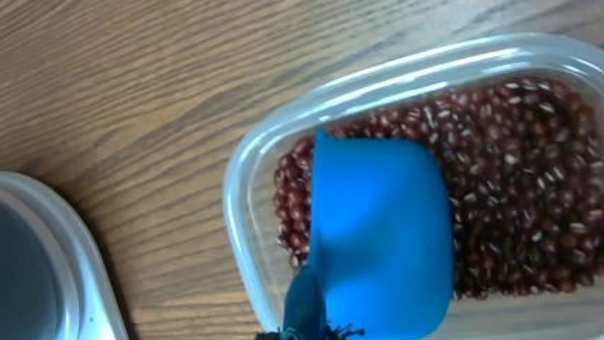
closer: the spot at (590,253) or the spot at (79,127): the spot at (590,253)
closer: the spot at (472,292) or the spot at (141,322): the spot at (472,292)
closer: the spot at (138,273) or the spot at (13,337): the spot at (13,337)
